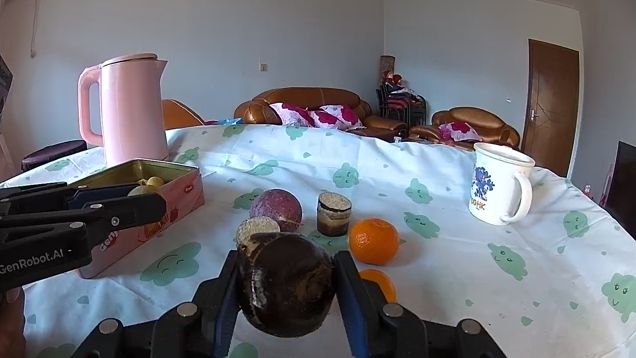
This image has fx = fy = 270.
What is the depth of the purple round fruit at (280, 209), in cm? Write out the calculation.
True span ≈ 4.8 cm
Opposite edges: (256, 198), (301, 218)
Span in pixels = √((301 - 256)² + (218 - 198)²) = 49 px
Depth = focal length × true span / span in pixels = 270 × 4.8 / 49 = 26.4 cm
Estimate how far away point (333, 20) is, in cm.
331.8
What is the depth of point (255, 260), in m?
0.10
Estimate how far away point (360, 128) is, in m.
3.07
